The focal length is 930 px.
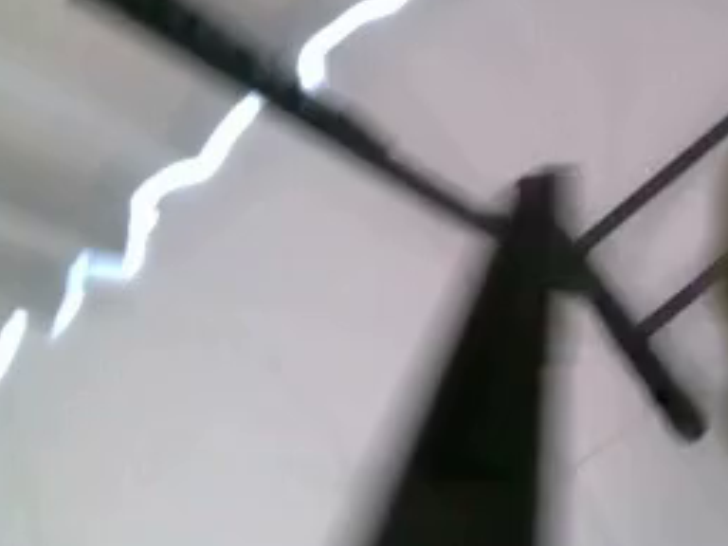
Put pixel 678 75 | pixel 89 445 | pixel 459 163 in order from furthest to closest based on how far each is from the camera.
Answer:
1. pixel 89 445
2. pixel 459 163
3. pixel 678 75

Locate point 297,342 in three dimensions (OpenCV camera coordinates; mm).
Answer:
(-86, 98, 1369)

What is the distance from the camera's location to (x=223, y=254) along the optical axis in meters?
1.50

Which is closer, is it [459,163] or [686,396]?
[686,396]

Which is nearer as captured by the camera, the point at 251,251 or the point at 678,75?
the point at 678,75

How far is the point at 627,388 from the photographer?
106.3 centimetres

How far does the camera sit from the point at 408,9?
1439mm

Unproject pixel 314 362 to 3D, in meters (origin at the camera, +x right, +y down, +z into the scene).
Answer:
(-0.062, 0.124, 1.340)

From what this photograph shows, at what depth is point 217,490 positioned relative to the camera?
137.0cm

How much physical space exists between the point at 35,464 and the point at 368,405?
610 mm

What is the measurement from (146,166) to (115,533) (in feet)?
1.81

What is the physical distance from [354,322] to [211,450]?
27.7 cm

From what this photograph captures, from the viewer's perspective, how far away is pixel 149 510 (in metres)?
1.43

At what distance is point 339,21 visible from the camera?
4.866 feet

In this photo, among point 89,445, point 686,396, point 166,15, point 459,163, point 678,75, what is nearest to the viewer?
point 166,15

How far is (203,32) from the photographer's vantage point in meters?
0.61

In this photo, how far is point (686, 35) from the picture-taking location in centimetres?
114.9

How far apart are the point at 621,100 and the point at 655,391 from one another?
1.302 ft

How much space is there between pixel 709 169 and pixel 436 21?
1.691 ft

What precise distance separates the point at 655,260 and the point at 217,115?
0.77 meters

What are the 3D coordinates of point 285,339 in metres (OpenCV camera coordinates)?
(-0.103, 0.094, 1.382)

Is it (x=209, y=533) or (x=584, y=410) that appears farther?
(x=209, y=533)

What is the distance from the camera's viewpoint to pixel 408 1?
4.742 ft
